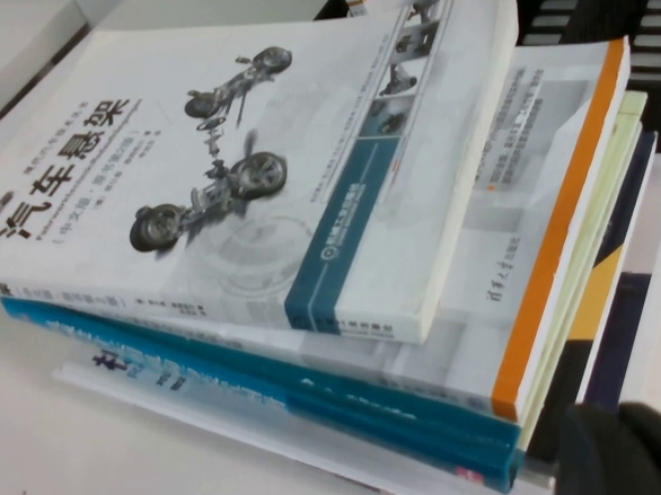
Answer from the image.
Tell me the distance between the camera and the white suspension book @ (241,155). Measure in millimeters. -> 324mm.
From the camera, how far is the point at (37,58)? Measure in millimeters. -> 740mm.
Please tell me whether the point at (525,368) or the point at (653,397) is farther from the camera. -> The point at (653,397).
